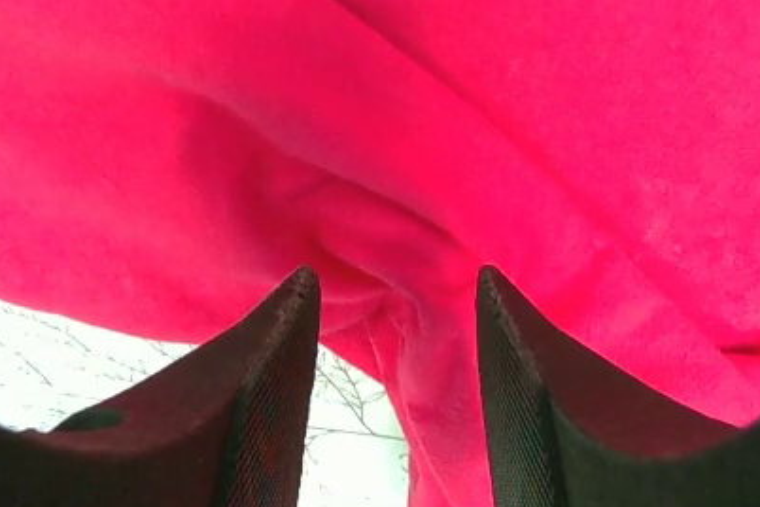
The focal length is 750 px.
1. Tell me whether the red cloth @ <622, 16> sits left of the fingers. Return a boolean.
false
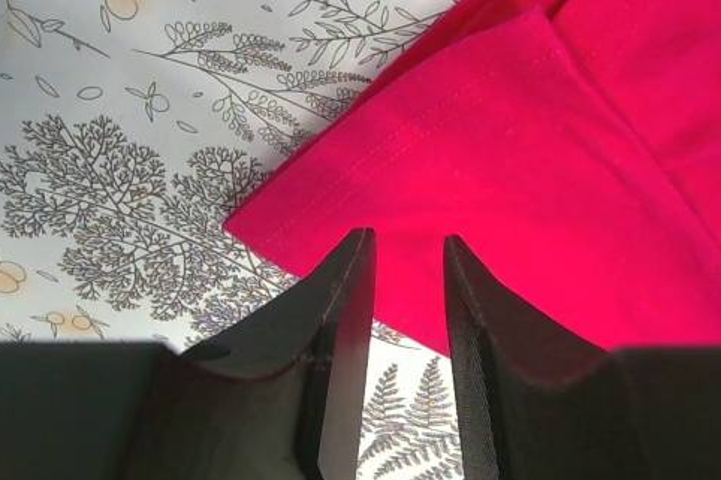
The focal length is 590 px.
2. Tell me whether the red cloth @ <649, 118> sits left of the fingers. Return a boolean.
false
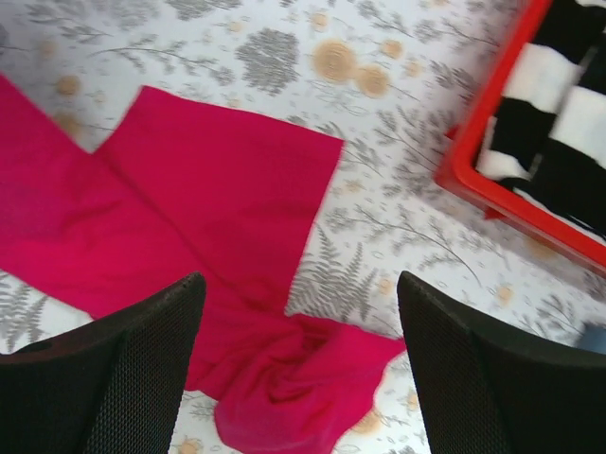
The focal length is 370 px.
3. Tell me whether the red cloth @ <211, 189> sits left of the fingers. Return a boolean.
true
